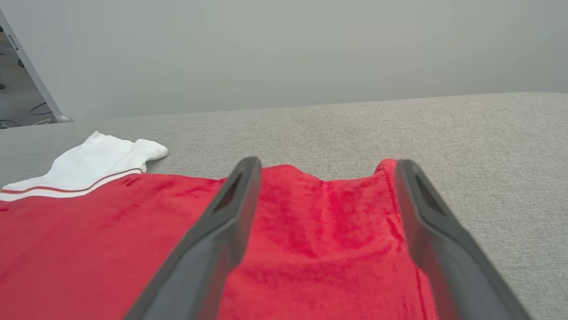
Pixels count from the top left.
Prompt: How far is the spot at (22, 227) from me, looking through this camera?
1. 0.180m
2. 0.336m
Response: 2. 0.336m

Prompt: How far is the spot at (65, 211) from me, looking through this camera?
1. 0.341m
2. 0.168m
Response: 1. 0.341m

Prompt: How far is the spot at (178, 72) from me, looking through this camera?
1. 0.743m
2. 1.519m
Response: 1. 0.743m

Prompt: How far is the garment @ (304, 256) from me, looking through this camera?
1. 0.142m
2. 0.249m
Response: 2. 0.249m

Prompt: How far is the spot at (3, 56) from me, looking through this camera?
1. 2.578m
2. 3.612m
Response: 1. 2.578m

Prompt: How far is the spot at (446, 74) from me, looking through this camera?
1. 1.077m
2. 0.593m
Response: 2. 0.593m

